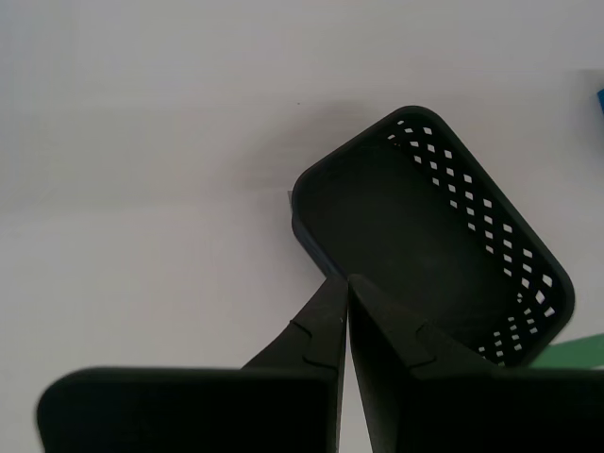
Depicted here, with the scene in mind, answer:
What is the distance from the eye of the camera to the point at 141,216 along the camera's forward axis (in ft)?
0.924

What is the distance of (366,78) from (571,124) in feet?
0.703

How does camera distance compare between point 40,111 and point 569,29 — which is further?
point 569,29

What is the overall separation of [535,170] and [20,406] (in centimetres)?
45.4

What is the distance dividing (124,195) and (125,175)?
1.7cm

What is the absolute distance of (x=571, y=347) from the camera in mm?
318

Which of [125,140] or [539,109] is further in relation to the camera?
[539,109]

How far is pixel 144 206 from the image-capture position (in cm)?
28.4

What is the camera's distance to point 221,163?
0.987 ft

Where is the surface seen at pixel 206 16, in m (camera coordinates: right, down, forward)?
(-0.092, -0.190, 0.326)

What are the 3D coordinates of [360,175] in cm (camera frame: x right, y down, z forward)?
(4.4, -4.7, 31.7)

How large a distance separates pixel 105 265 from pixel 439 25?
37.5 centimetres

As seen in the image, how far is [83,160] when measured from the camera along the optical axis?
0.926 feet

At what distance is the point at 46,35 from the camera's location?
0.978ft

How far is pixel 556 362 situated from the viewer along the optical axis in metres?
0.313

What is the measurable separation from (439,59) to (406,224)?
0.172 metres

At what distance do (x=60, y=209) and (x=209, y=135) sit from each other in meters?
0.124

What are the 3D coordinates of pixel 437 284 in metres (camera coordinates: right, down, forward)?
(0.106, 0.046, 0.309)

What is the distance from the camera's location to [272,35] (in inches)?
13.14

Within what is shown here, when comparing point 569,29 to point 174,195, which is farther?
point 569,29

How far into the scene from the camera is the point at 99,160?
28.5 centimetres
